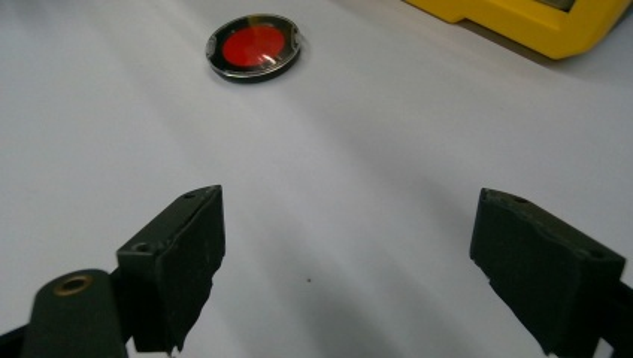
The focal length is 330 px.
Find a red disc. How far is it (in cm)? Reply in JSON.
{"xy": [254, 45], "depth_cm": 20.7}
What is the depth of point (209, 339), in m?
0.125
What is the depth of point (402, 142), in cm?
16.6
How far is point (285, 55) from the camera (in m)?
0.199
